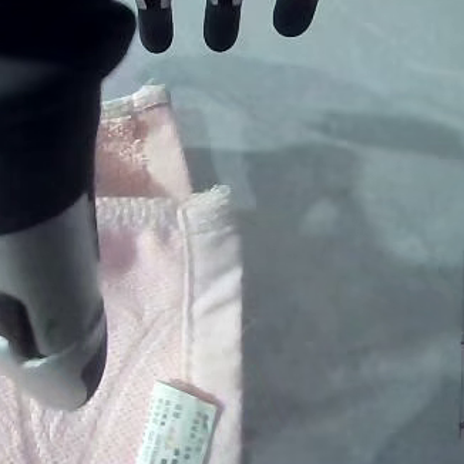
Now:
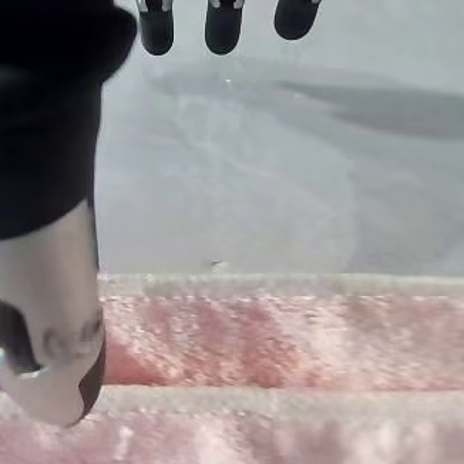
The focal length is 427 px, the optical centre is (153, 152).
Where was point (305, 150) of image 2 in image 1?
hidden
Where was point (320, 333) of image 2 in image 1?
hidden
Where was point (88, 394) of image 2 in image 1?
on the gripper
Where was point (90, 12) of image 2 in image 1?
on the gripper
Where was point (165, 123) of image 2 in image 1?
out of view
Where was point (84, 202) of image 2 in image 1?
on the gripper
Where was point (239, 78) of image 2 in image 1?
out of view
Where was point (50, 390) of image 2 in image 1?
on the gripper
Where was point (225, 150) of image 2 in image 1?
out of view
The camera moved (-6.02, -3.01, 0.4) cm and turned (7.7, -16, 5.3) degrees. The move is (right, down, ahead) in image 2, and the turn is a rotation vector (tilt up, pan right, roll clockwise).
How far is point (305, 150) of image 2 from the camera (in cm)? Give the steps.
Same point in image 1: hidden, so can't triangulate
Depth by eye ≈ 19.5 cm
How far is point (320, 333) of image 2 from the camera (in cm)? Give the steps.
Same point in image 1: hidden, so can't triangulate
Depth by eye ≈ 18.2 cm
